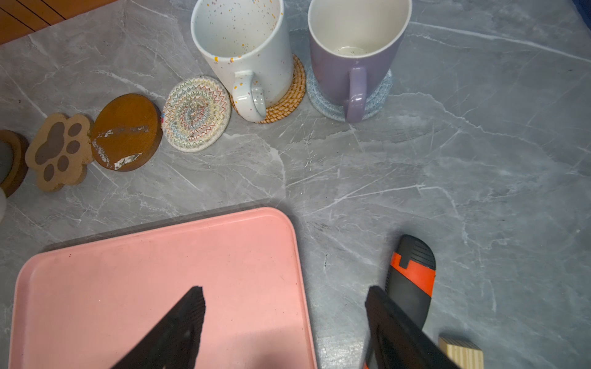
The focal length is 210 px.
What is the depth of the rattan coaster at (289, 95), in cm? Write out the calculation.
True size ≈ 8.1 cm
Edges: (274, 121), (303, 66)
Apparent size = √((303 − 274)² + (121 − 66)²) = 62 px
Depth = focal length × true size ÷ apparent size = 210 × 8.1 ÷ 62 = 27.4 cm
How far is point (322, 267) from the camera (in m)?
0.23
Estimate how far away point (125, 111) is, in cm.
30.3
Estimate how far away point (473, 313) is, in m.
0.20
